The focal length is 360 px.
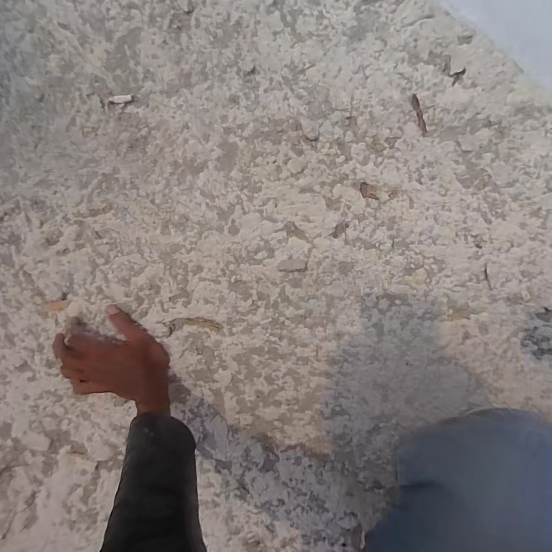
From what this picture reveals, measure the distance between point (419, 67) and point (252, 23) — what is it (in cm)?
22.7

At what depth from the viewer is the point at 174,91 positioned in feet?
1.642

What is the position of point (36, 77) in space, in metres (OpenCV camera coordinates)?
(-0.341, -0.283, 0.526)

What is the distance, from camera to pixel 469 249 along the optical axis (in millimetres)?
484

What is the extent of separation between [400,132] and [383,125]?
0.98 inches

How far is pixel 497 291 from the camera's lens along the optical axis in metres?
0.486

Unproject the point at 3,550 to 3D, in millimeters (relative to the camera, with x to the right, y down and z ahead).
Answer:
(-439, 443, 621)

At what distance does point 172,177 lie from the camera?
1.719 feet

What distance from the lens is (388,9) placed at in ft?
1.485

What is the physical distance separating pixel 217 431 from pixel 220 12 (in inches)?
23.38

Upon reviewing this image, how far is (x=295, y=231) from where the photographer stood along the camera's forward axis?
51.2 centimetres

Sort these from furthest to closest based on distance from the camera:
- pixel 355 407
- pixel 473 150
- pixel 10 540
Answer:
pixel 10 540 → pixel 355 407 → pixel 473 150

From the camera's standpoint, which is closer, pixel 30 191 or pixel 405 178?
pixel 405 178

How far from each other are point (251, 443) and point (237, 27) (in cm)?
59.4

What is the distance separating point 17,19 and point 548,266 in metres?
0.805

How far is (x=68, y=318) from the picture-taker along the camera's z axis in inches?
22.32

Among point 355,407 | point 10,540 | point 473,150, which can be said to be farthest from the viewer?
point 10,540

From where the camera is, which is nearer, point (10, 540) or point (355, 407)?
point (355, 407)

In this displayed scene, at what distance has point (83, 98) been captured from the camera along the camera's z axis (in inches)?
20.49

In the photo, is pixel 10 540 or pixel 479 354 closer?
pixel 479 354

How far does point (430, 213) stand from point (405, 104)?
0.149m

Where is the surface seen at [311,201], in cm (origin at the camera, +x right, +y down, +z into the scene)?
(5.1, -10.4, 50.3)

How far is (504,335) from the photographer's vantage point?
49.8 cm
